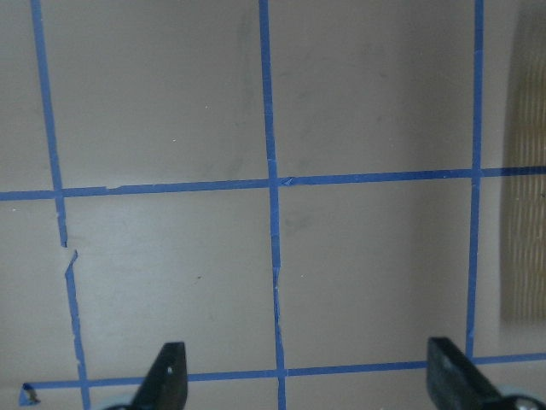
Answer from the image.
the spot at (3, 177) camera depth: 0.443 m
range offset the spot at (351, 386) behind the spot at (172, 345): 0.359 m
true distance the spot at (238, 324) to the spot at (172, 345): 0.354 m
the spot at (238, 324) z distance from camera: 0.481 m
camera range to the spot at (460, 26): 0.432 m
the spot at (460, 26) to the spot at (300, 328) dist: 0.389 m
camera depth of the spot at (300, 328): 0.485 m
depth to the spot at (174, 309): 0.475 m
